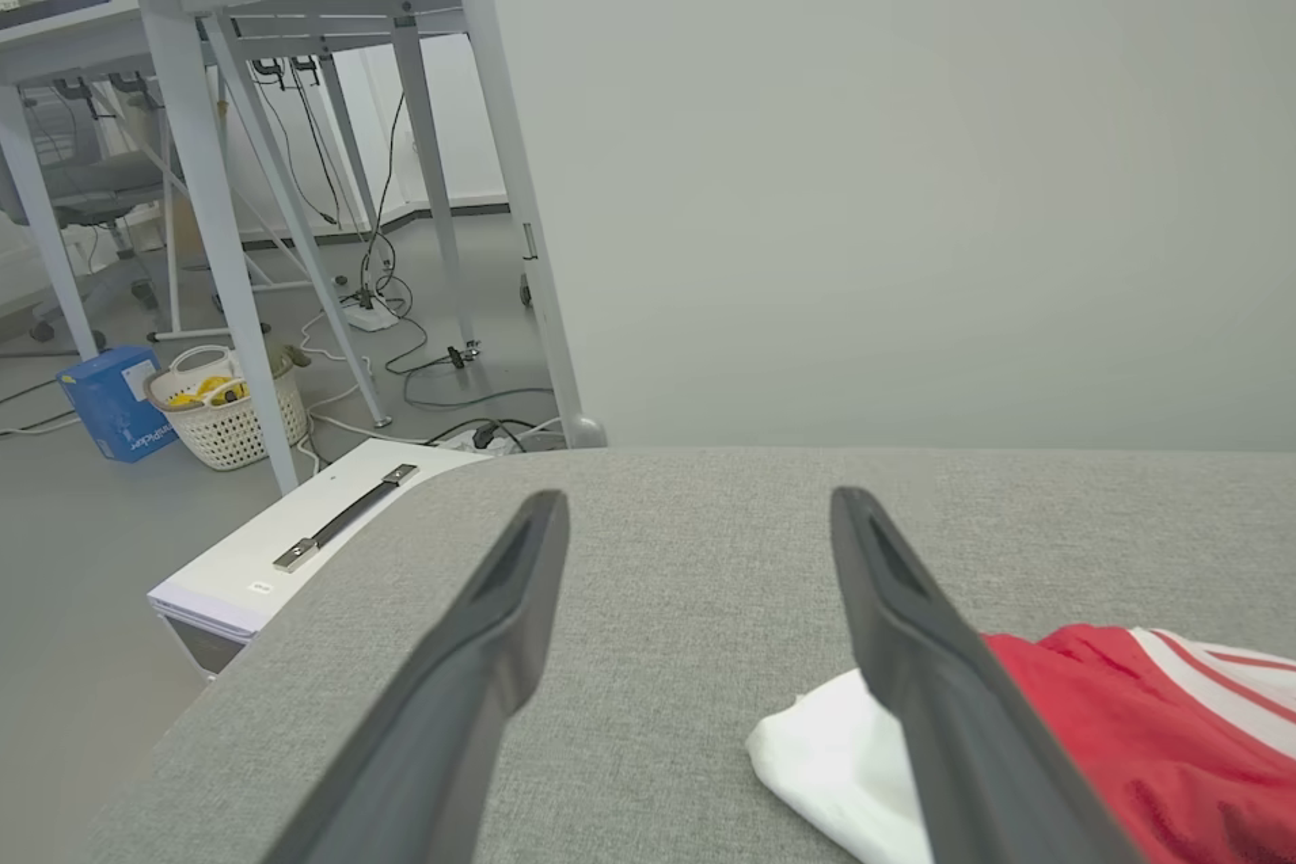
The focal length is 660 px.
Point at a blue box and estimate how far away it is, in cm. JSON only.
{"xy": [126, 425], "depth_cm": 129.6}
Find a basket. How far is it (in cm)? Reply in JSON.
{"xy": [217, 429], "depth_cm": 119.1}
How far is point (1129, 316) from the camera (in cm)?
52.4
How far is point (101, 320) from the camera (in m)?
2.102
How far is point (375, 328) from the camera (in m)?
1.832
